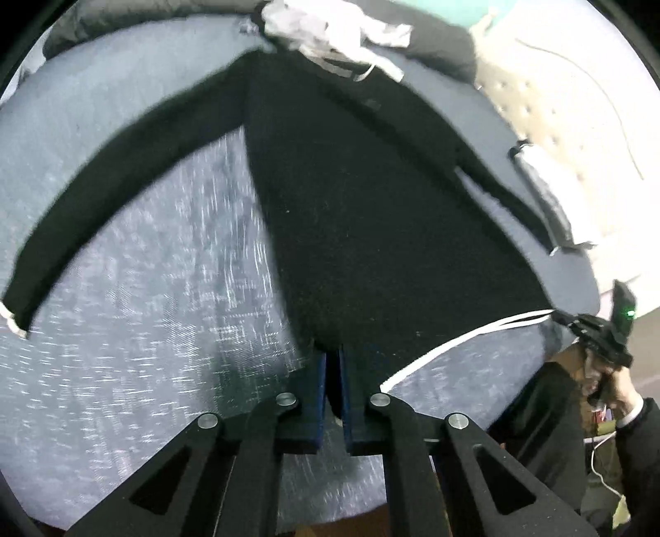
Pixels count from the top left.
estimated depth of the blue-grey bed at (144, 330) (m): 0.148
farther from viewpoint the point at (197, 250) vs the black sweater at (371, 206): black sweater at (371, 206)
the blue-grey bed at (144, 330) → the black sweater at (371, 206) length (m): 0.219
camera range to the point at (507, 248) (m): 0.294
the point at (525, 313) z distance from camera (m): 0.261
the point at (409, 144) z-depth (m): 0.288
the point at (129, 333) z distance from camera (m): 0.143
